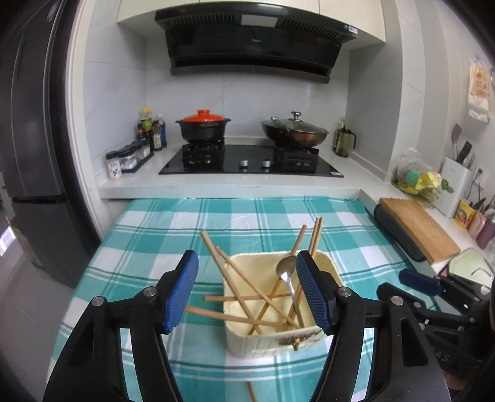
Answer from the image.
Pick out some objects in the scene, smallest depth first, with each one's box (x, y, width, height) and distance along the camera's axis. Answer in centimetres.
1. wooden chopstick: [184, 305, 100, 22], 14.9 cm
2. metal spoon: [276, 255, 28, 73], 25.6 cm
3. cream plastic basket: [223, 251, 120, 107], 28.2 cm
4. wooden chopstick: [284, 217, 39, 114], 28.6 cm
5. seasoning jar: [105, 151, 17, 29], 58.3 cm
6. seasoning jar: [118, 146, 20, 25], 65.5 cm
7. black pot: [176, 118, 55, 25], 74.4 cm
8. black gas stove: [159, 141, 184, 36], 80.2 cm
9. seasoning jar: [140, 140, 11, 19], 81.9 cm
10. seasoning jar: [140, 108, 13, 23], 86.9 cm

